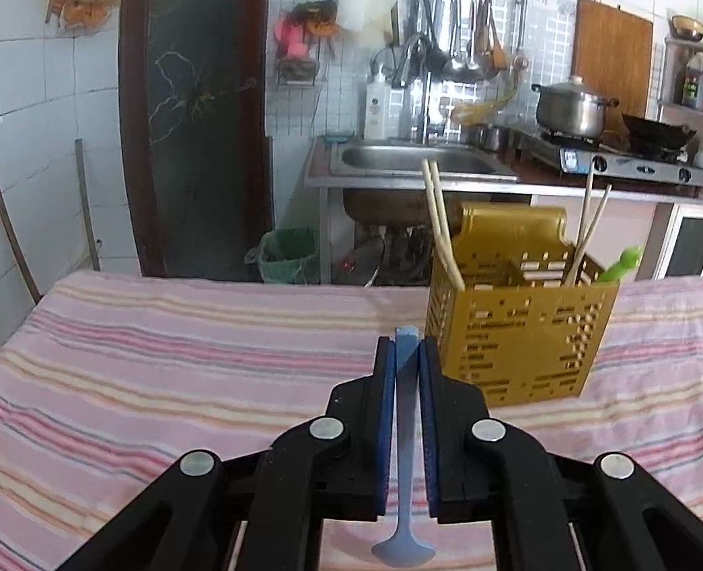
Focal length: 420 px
For this image, determine the depth of the surface at (360, 503). I need it in centimetres. Just the number. 6.6
Order the surface at (240, 364) and the surface at (212, 175) by distance to the camera: which is closest? surface at (240, 364)
How do the surface at (311, 5) and the surface at (273, 391) compare, which is closer to the camera? surface at (273, 391)
How much distance lies between the surface at (360, 503) and the surface at (273, 391), point to point (centimetres)? Just the number. 32.0
Let me know whether the surface at (108, 111) is farther from the camera than 300 centimetres. True or false? False.
What is the distance between the camera and the surface at (442, 85) (centimetres)? Just the number. 136.2
In the actual world, the surface at (212, 175) is how far from the surface at (442, 85) (centimetres)? Just the number. 96.9
